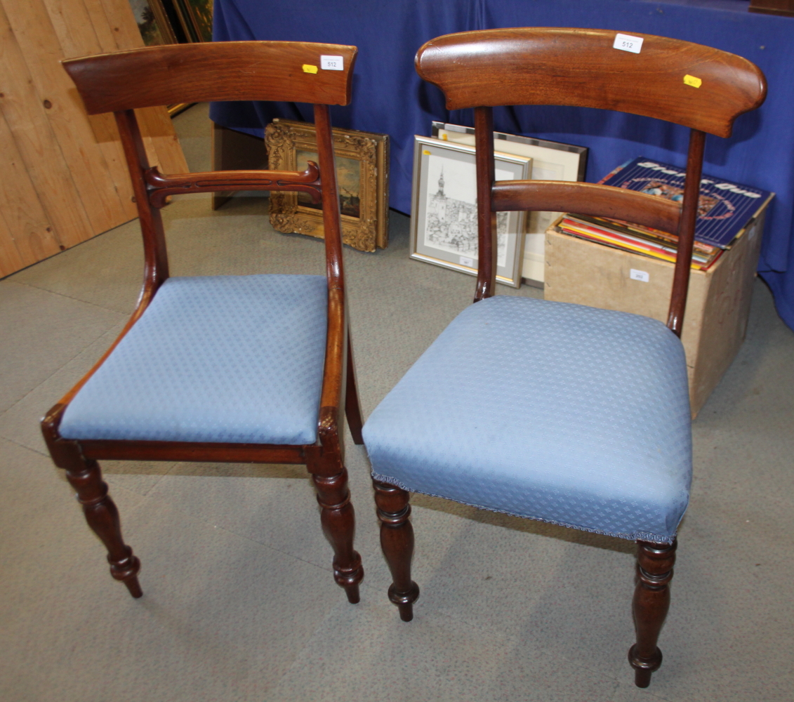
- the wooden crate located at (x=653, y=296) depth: 2.1 meters
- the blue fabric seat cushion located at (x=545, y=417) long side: 0.4 meters
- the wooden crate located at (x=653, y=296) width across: 0.4 meters
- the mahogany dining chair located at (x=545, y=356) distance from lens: 1.6 meters
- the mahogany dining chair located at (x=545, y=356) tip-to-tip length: 0.9 meters
